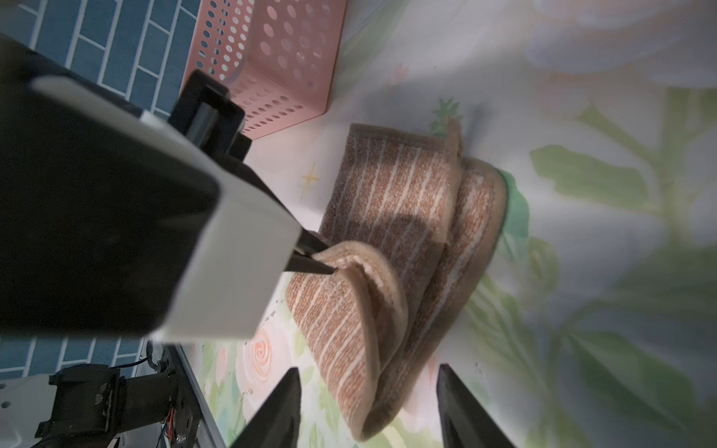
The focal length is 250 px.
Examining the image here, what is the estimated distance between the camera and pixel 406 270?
14.8 centimetres

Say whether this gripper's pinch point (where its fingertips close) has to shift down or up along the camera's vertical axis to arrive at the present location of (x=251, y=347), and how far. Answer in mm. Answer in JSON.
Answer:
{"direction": "down", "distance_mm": 69}

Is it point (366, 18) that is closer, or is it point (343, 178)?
point (343, 178)

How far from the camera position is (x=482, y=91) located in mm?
150

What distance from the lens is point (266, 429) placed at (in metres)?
0.065

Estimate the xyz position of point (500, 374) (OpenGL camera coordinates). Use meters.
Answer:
(0.067, -0.065, -0.120)

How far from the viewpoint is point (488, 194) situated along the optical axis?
0.431 feet

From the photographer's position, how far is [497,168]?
0.137 metres

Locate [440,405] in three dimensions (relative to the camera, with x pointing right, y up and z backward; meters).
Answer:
(0.029, -0.058, -0.089)

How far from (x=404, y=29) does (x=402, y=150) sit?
0.106 m

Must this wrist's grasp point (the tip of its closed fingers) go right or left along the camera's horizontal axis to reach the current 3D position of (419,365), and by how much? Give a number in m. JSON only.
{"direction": "right", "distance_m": 0.034}

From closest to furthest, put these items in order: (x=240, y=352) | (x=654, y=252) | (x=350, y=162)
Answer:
(x=654, y=252) < (x=350, y=162) < (x=240, y=352)

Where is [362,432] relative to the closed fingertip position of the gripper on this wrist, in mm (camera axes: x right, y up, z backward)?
(1, -50, -39)

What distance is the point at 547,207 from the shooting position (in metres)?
0.119

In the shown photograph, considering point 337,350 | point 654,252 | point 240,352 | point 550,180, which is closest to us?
point 654,252

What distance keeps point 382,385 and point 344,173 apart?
13.9 centimetres

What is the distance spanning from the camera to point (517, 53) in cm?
14.0

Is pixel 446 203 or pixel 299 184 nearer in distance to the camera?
pixel 446 203

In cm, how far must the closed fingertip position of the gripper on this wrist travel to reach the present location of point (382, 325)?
3.8

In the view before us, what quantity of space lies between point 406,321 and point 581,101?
0.129 metres

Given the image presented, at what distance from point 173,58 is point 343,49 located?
542 mm

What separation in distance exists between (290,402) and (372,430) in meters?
0.084

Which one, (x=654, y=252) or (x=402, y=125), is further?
(x=402, y=125)

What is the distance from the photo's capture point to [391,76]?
20.1 cm

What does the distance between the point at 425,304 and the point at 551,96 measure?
119 millimetres

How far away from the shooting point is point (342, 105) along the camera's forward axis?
0.238 metres

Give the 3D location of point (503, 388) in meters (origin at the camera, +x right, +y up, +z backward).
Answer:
(0.068, -0.070, -0.119)
